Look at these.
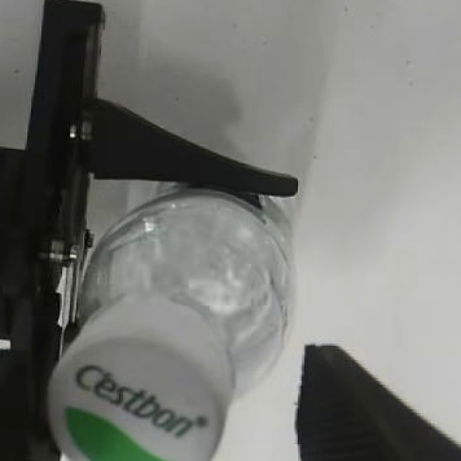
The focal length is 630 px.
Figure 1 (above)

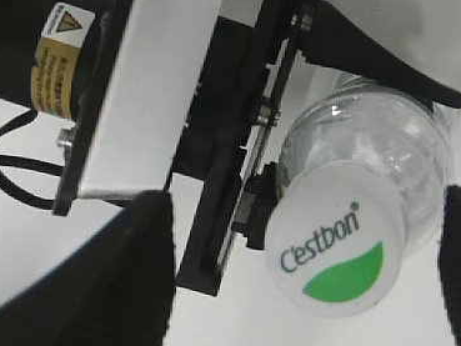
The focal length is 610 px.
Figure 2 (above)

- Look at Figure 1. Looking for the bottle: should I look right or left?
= left
